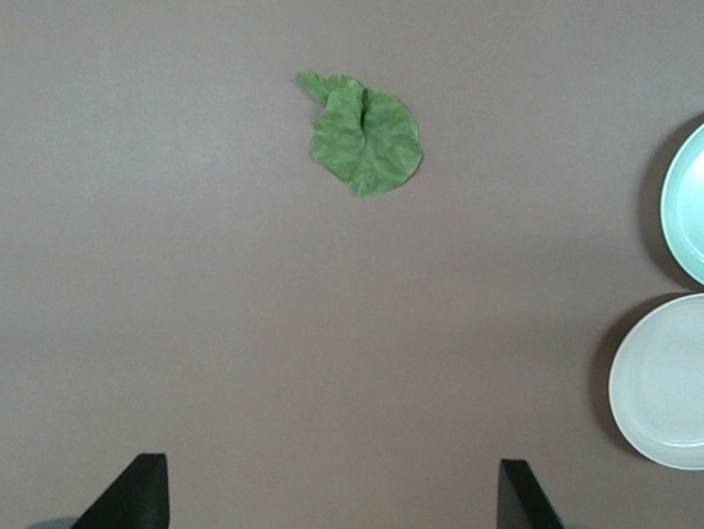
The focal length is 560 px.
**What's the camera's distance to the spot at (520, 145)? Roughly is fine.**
I'd say 0.58 m.

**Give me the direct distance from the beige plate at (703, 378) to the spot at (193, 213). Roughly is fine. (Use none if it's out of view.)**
I'd say 0.59 m.

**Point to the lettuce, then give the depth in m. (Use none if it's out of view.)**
(367, 138), 0.58 m

